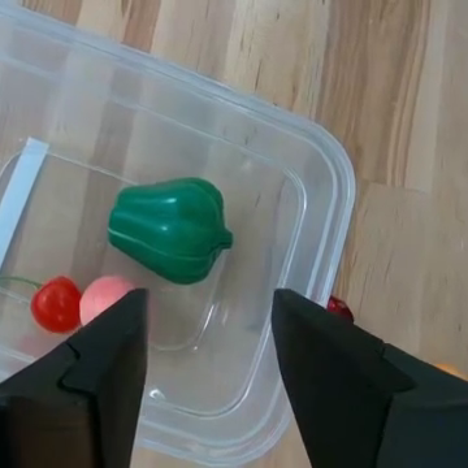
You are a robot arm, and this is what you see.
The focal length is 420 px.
[request] Which direction, right or left, would the green pepper @ (170,230) need to go to end up on the other side of the red cherry @ (56,303) as seen by the camera?
[reply] Left
[request] Taking max over x of the image's centre point and the pink ball, which would be picked, the object or the centre?
[reply] The centre
[request] Scanning the image from left to right, is the green pepper @ (170,230) passed before the red cherry @ (56,303)?
[reply] No
[request] If a horizontal line sweeps down the photo from its top edge, which would it touch first, the red cherry @ (56,303) or the green pepper @ (170,230)?
[reply] The green pepper
[request] If the camera pans left, will the pink ball drift toward the middle of the frame?
[reply] Yes
